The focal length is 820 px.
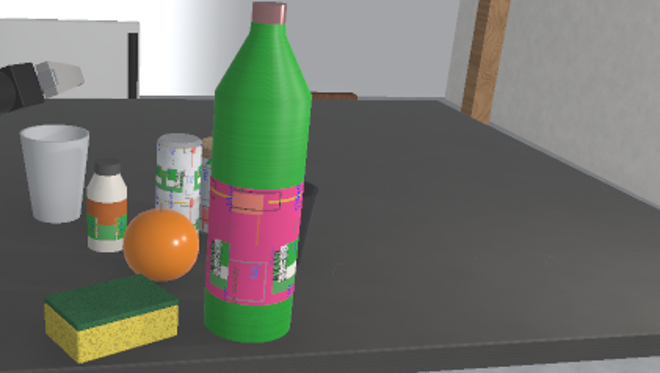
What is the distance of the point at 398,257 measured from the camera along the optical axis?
1.028 meters

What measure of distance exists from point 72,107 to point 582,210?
971 mm

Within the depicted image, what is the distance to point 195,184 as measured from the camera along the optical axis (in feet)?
3.149

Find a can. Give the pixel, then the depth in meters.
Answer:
(179,174), 0.944 meters

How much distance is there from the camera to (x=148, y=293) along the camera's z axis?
0.768 m

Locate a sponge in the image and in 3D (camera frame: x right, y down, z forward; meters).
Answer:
(110, 317), at (-0.196, 0.117, 0.715)

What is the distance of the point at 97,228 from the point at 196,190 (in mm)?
125

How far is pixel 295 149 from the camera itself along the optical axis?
739mm

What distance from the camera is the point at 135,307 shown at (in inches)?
29.03

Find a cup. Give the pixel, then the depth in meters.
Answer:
(55,170), 0.992 meters

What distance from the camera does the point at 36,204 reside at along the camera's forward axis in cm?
101.6

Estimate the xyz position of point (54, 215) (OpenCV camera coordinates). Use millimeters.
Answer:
(-351, 36, 1017)

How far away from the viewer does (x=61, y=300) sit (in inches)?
28.96

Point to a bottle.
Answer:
(107, 207)

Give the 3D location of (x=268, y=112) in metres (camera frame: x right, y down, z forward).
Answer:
(-0.053, -0.064, 0.714)

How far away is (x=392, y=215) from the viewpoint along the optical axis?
1.177 m
